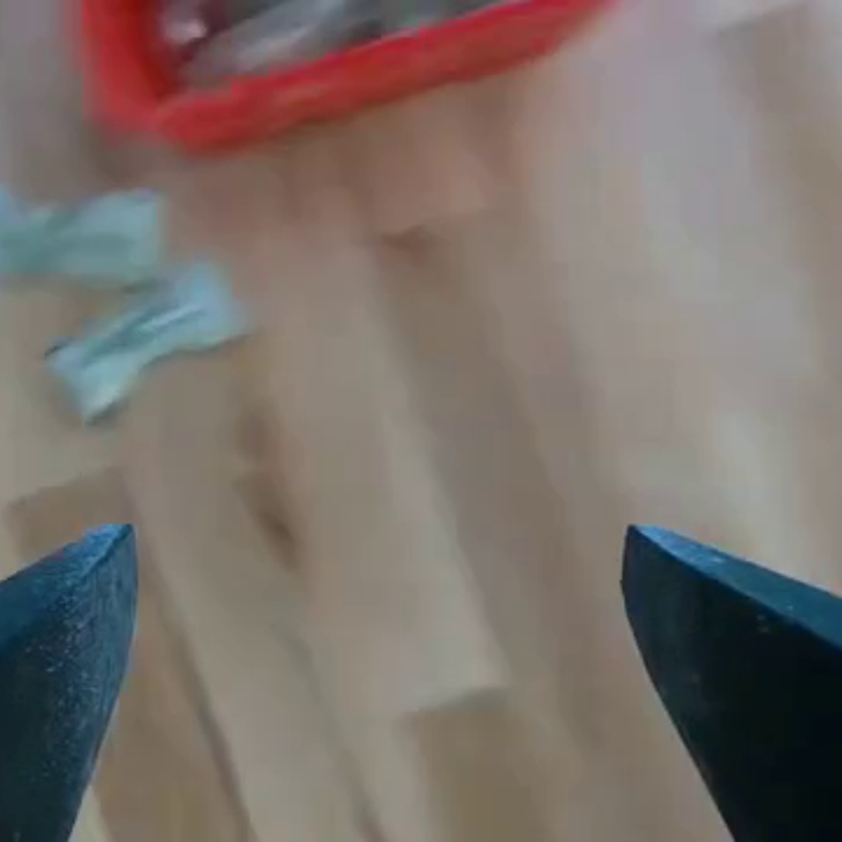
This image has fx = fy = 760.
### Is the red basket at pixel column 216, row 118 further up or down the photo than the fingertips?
up

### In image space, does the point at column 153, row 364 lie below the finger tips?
no

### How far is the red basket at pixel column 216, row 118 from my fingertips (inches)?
5.5 in

